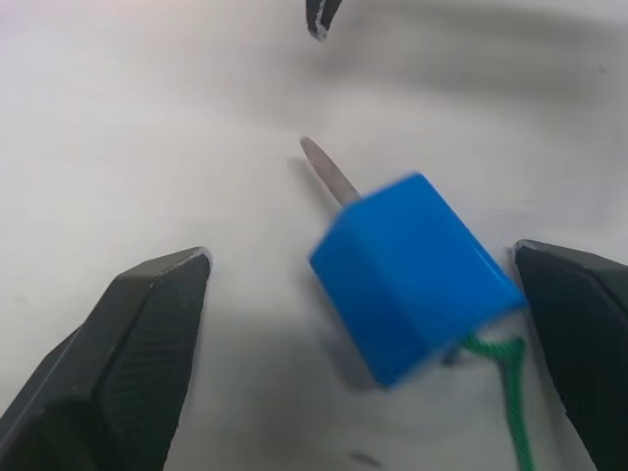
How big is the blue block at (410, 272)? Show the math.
True size ~ 3.2 cm
Edges: (365, 198), (453, 343)
Apparent size = sqrt((453 - 365)**2 + (343 - 198)**2) = 170 px
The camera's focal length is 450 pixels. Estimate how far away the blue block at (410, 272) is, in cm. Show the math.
Depth = focal length * true size / apparent size = 450 * 3.2 / 170 = 8.5 cm
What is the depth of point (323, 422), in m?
0.088
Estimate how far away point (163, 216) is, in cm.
11.1
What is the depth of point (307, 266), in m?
0.104
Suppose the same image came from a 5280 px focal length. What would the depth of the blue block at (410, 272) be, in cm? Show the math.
Depth = focal length * true size / apparent size = 5280 * 3.2 / 170 = 99.4 cm
